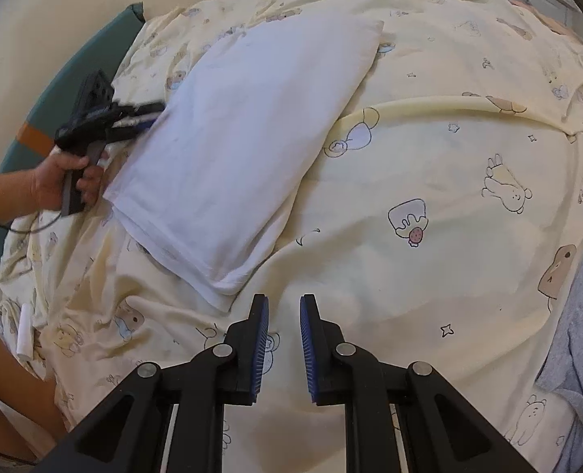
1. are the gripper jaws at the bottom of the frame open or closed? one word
open
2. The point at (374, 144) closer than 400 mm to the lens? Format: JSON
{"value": true}
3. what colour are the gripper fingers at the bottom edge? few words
black
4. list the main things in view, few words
printed sheet, white cloth, grey fabric, hand, black grippers
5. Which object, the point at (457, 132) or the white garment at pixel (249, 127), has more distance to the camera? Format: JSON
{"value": "white garment at pixel (249, 127)"}
